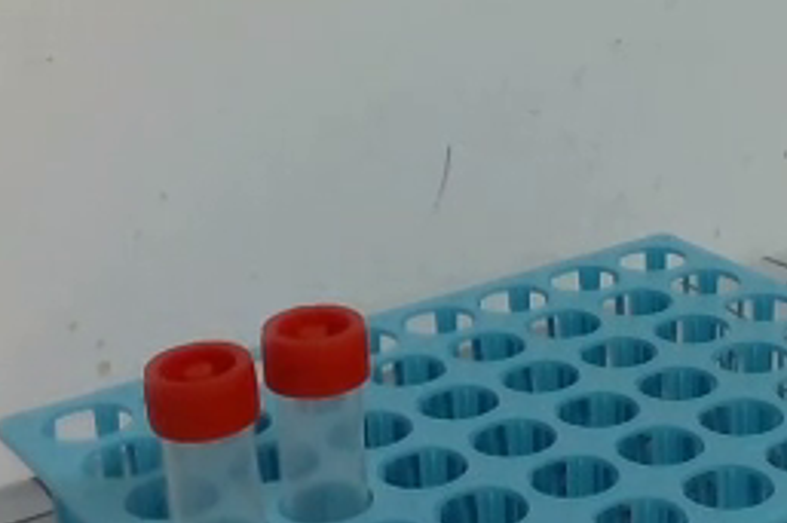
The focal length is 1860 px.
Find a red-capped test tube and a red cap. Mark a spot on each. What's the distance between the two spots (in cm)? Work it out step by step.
Red-capped test tube: pixel (200, 386), depth ≈ 49.1 cm
Red cap: pixel (310, 347), depth ≈ 51.3 cm
Difference across the image ≈ 2.7 cm
Depth difference = 51.3 − 49.1 = 2.2 cm
Total distance = √(difference across the image² + depth difference²) = √(2.7² + 2.2²) = 3.5 cm
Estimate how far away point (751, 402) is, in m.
0.616
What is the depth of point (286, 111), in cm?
70.2
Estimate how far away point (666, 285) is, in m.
0.748
